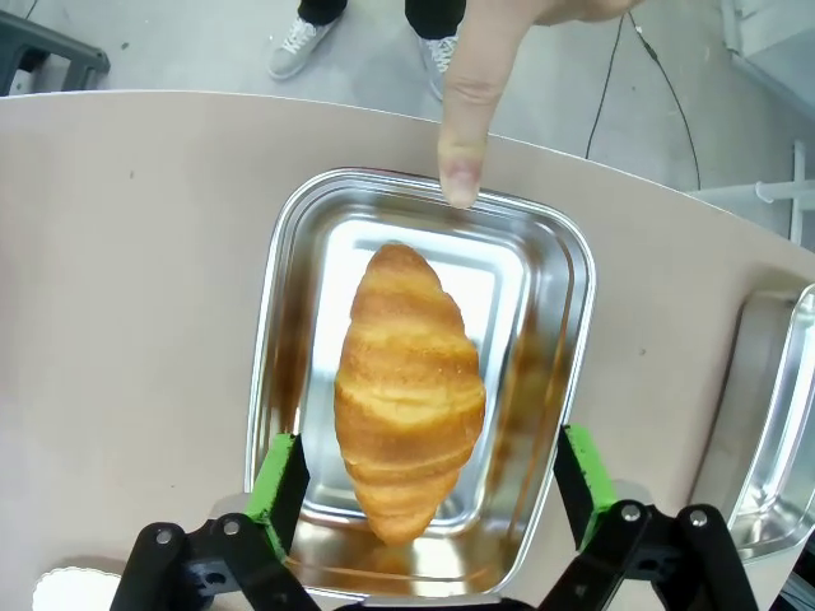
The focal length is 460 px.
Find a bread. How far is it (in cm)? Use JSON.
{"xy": [409, 387], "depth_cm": 18.3}
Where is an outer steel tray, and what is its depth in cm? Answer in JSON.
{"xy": [513, 261], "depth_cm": 22.0}
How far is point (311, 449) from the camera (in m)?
0.230
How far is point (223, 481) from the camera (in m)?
0.230
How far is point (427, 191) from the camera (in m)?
0.172
